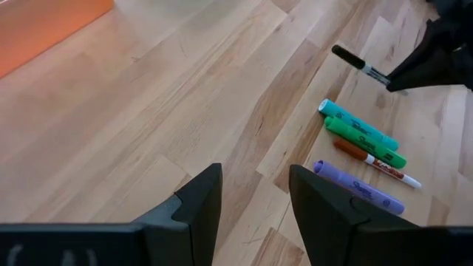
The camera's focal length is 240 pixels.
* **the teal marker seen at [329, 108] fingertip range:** 24 centimeters
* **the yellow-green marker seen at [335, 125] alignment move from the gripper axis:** right 11 centimeters / down 4 centimeters
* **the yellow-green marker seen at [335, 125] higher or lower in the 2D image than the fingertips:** higher
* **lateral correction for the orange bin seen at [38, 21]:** left
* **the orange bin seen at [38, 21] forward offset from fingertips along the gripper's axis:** 14 centimeters
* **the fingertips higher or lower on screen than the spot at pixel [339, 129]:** lower
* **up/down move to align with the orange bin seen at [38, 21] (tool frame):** up 8 centimeters
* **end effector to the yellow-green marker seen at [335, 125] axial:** 20 centimeters
